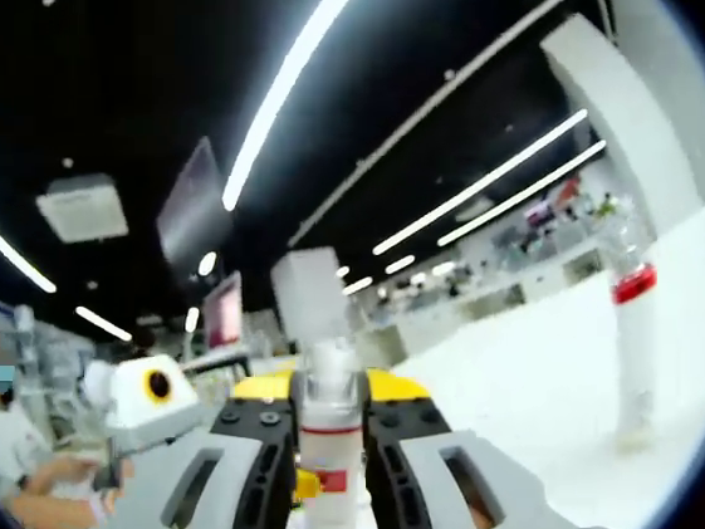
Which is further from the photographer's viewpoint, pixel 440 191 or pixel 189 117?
pixel 440 191

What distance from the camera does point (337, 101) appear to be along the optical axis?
223.0 cm

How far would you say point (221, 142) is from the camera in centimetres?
209.5

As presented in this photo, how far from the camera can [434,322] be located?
2712 mm

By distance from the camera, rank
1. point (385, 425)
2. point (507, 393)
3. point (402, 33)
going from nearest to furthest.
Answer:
point (385, 425) < point (507, 393) < point (402, 33)

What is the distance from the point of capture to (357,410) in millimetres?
98

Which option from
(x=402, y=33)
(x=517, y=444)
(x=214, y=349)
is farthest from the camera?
(x=402, y=33)

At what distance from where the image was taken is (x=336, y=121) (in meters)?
2.487

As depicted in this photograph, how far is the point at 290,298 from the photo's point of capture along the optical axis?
4.866 meters

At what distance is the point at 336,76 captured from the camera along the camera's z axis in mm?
1945

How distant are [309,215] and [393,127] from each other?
1.914 m

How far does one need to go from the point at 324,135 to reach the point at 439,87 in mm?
1330

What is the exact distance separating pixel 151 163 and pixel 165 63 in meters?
1.087

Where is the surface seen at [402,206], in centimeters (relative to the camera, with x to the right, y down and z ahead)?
(87.9, -99.5, 450.5)

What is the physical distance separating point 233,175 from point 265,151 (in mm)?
527

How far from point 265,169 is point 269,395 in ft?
10.328

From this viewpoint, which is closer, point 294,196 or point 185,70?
point 185,70

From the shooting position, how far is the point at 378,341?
356.3 cm

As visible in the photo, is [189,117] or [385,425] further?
[189,117]

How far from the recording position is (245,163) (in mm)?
2153

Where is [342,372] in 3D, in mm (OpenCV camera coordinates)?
(-4, 44, 101)

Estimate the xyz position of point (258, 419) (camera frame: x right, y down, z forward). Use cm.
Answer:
(-2.7, 4.6, 6.6)

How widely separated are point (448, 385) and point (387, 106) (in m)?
2.737
